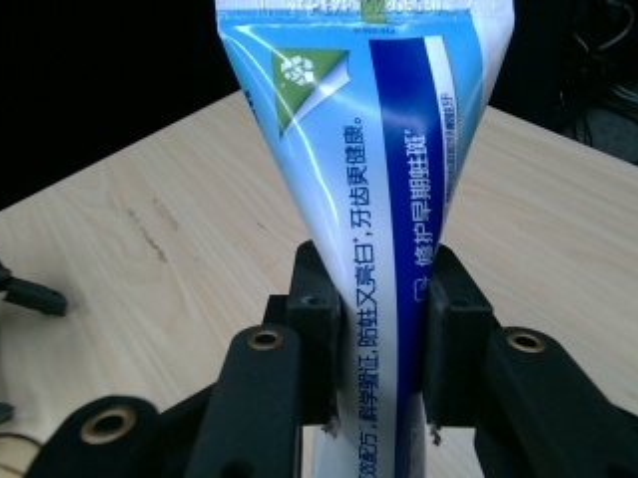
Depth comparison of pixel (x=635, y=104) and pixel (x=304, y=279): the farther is pixel (x=635, y=104).
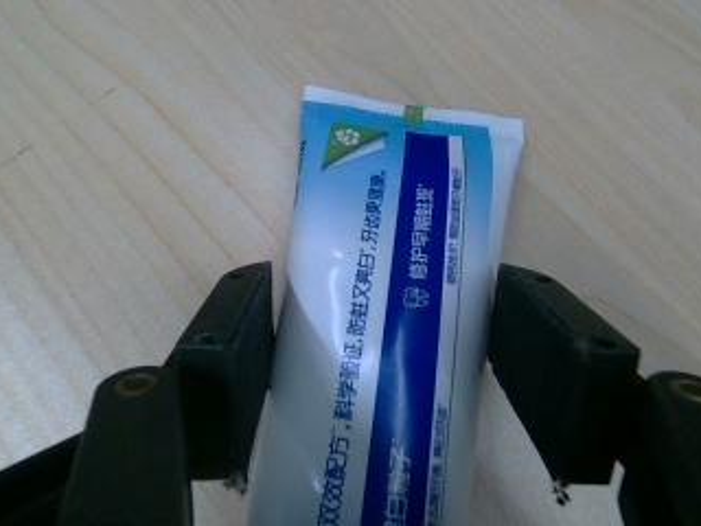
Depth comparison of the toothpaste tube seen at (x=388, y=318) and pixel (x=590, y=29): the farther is pixel (x=590, y=29).
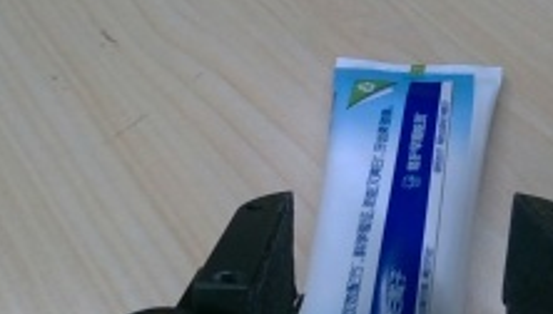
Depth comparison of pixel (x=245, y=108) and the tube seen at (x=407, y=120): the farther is pixel (x=245, y=108).
